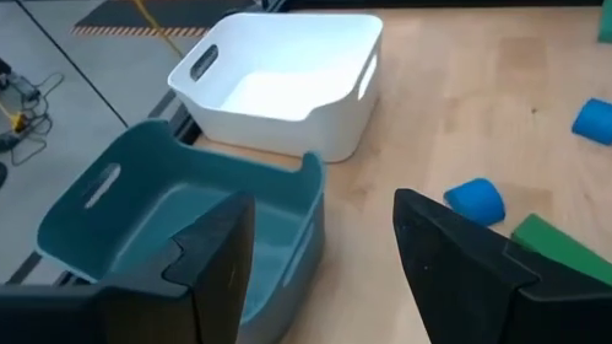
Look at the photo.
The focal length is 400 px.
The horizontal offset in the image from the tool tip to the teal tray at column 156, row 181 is 13.9 centimeters to the left.
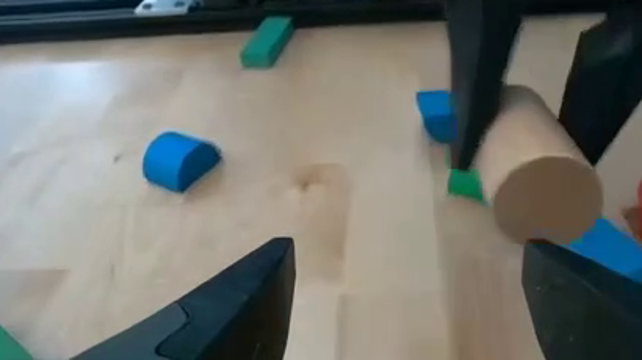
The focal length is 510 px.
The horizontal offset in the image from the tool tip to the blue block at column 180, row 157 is 11.3 centimeters to the left.
